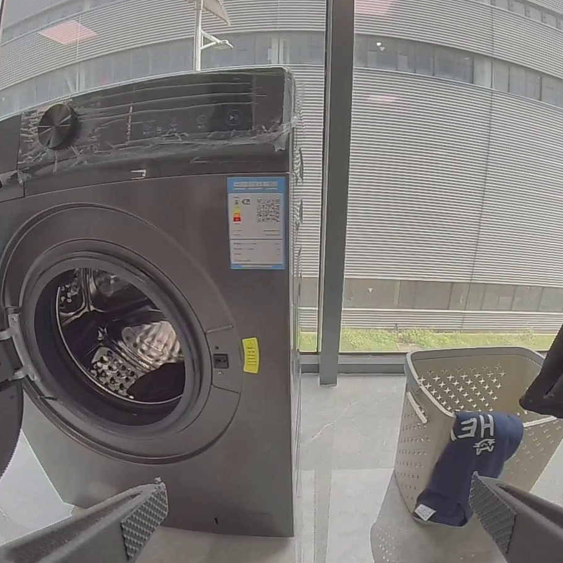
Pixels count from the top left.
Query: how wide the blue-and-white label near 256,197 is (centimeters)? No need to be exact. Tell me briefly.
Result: 7 centimetres or so.
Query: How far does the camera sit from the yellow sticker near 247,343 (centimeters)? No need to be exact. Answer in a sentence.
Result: I'd say 43 centimetres.
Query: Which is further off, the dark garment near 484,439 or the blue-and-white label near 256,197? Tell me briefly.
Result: The dark garment, I'd say.
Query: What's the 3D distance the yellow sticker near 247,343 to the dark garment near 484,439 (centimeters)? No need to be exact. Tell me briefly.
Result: 42 centimetres or so.
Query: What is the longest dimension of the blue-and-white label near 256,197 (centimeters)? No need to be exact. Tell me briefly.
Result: Best guess, 11 centimetres.
